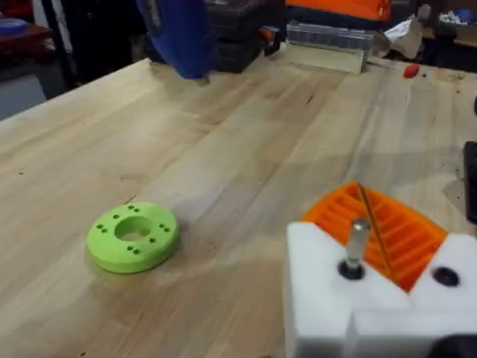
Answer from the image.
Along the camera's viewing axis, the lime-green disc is 387 mm out.
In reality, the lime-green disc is 87 mm wide.
